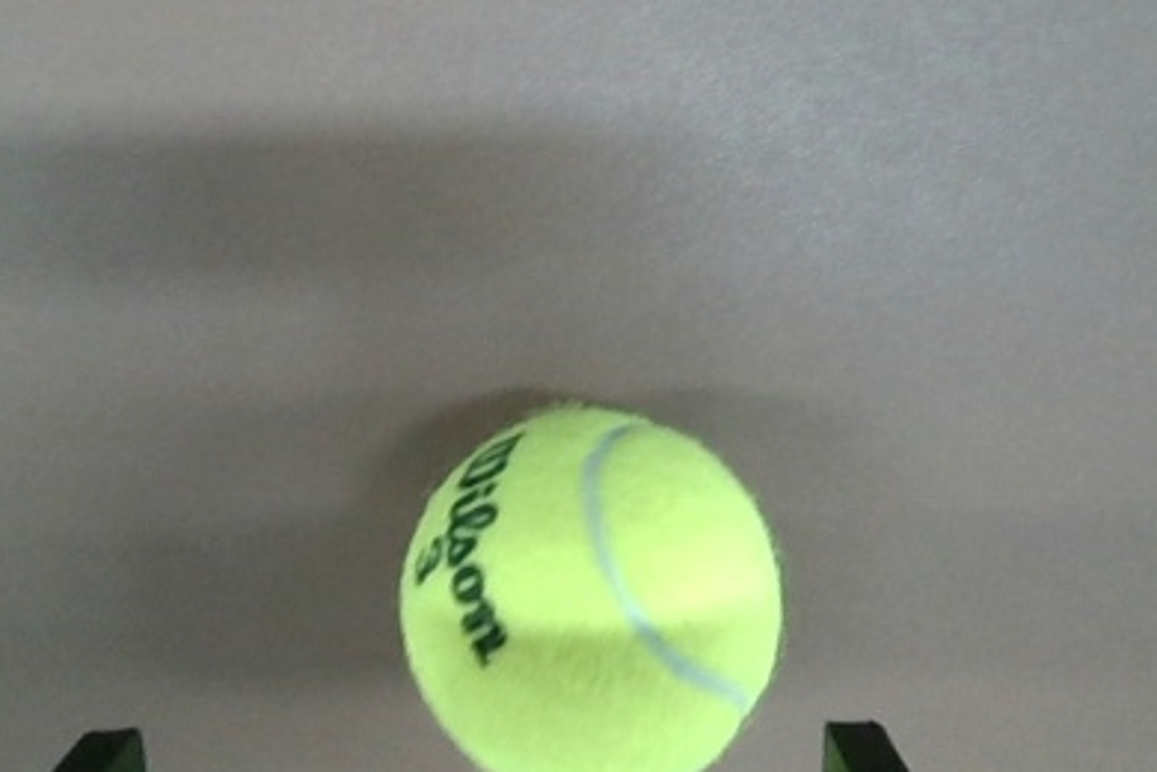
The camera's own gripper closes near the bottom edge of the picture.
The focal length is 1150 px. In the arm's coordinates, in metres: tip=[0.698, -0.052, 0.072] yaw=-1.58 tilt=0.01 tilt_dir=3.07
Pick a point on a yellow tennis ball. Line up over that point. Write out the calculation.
Yellow tennis ball: pixel (591, 574)
Where the gripper would land: (492, 684)
Offset right in the image: about 0.016 m
Offset up in the image: about 0.018 m
Image right, in the arm's axes = (cos(yaw), sin(yaw)) = (cos(-1.58), sin(-1.58)) = (-0.009, -1.000)
Image up, in the arm's axes = (-sin(yaw), cos(yaw)) = (1.000, -0.009)
Move = offset right * image right + offset up * image up = 0.016 * (-0.009, -1.000) + 0.018 * (1.000, -0.009) = (0.018, -0.016) m
New position = tip + move = (0.698, -0.052) + (0.018, -0.016) = (0.716, -0.068) m
Distance to move = sqrt(0.018^2 + (-0.016)^2) = 0.024 m
Lined up before the move (within 0.02 m)? 0.024 >= 0.02, so no
